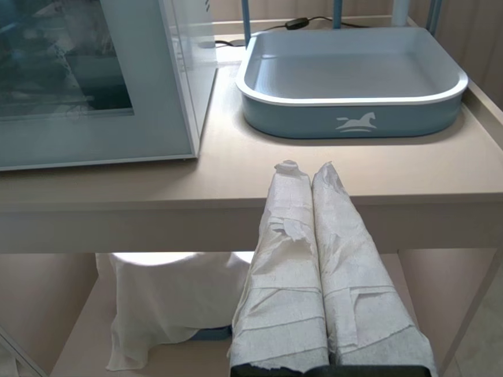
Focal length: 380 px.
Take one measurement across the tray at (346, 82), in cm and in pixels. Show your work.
Actual size ≈ 33.3 cm
Edge pixels: (238, 86), (468, 79)
Apparent size = √((468 − 238)² + (86 − 79)²) = 230 px
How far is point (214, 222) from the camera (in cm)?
47.6
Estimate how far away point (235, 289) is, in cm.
73.1
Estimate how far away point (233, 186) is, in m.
0.47
